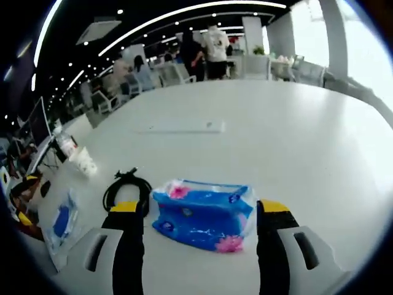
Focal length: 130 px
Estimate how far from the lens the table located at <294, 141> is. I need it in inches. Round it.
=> Approximately 9 in
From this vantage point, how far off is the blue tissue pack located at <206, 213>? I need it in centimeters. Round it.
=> Approximately 15 cm
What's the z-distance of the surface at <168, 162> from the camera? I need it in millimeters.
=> Approximately 271 mm
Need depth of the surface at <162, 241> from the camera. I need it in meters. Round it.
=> Approximately 0.14 m
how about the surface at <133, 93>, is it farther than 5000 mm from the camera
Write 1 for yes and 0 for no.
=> 0
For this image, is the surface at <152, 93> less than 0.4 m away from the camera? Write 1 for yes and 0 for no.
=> 0
